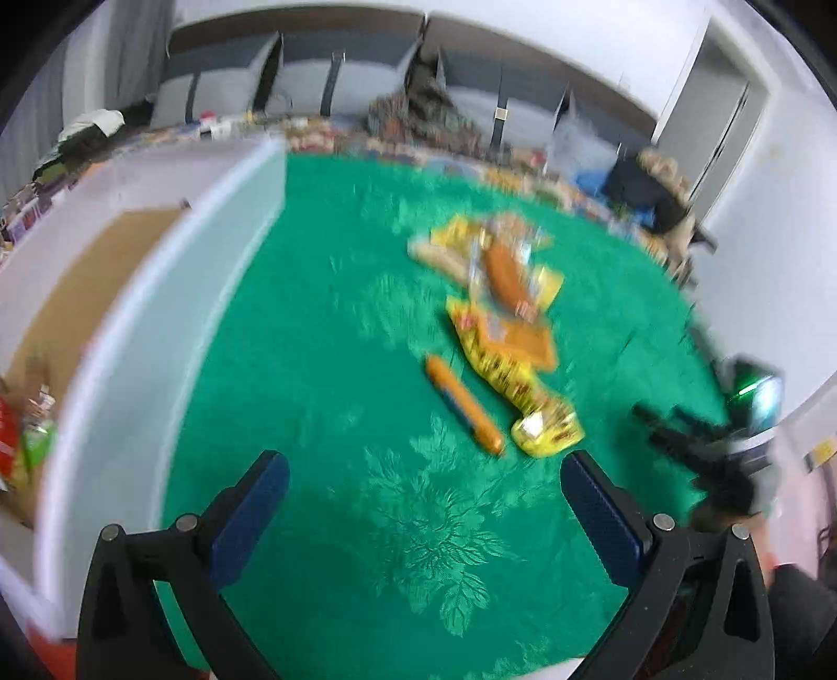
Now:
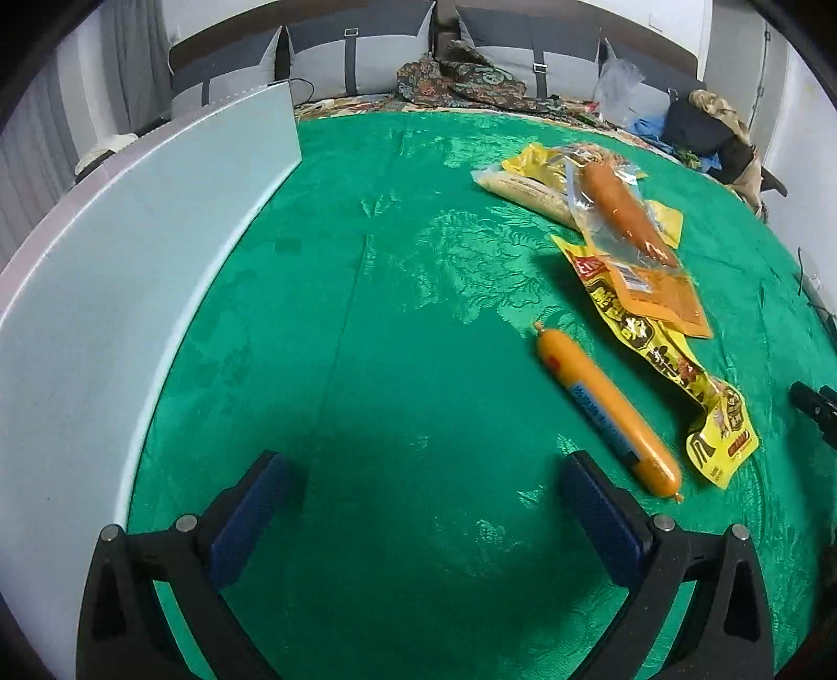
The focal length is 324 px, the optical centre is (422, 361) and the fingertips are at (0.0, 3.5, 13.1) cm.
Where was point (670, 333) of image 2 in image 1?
[516, 365]
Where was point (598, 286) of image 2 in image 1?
[469, 332]
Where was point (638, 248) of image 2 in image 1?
[509, 309]
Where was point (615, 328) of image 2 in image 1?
[473, 359]
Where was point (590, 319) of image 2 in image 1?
[462, 353]
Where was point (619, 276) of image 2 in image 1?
[484, 327]
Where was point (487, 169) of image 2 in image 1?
[419, 240]
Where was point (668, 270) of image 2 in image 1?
[527, 324]
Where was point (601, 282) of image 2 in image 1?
[472, 330]
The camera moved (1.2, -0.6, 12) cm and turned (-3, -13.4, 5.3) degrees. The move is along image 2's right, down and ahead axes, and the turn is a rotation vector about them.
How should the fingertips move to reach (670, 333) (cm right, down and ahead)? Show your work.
In image 1: (516, 365)
Lens distortion: too large to triangulate
Estimated depth ≈ 13.8 cm
Right of the camera ≈ 13.5 cm
Down from the camera ≈ -1.5 cm
Offset = (right, down, depth) − fingertips = (13.5, -1.5, 13.8) − (0.0, 3.5, 13.1) = (13.5, -5.0, 0.7) cm
Is that point where the fingertips would close? no
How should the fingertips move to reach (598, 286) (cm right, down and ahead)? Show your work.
In image 1: (469, 332)
Lens distortion: too large to triangulate
Estimated depth ≈ 15.0 cm
Right of the camera ≈ 9.3 cm
Down from the camera ≈ -4.0 cm
Offset = (right, down, depth) − fingertips = (9.3, -4.0, 15.0) − (0.0, 3.5, 13.1) = (9.3, -7.5, 1.9) cm
Is that point where the fingertips would close? no
